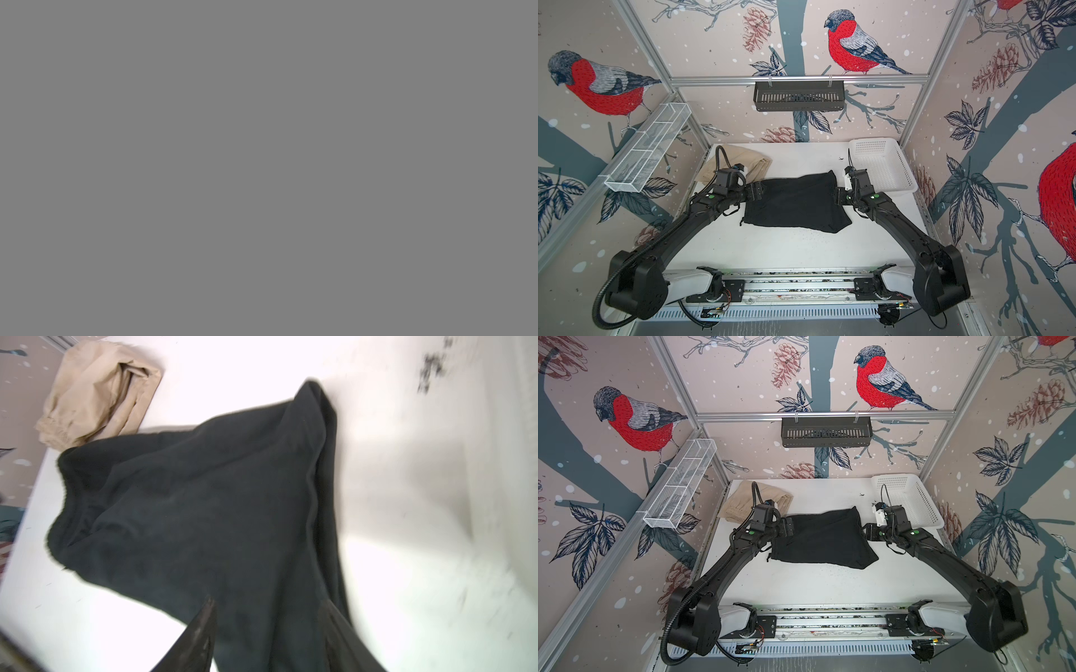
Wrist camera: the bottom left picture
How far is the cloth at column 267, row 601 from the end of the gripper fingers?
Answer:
129 mm
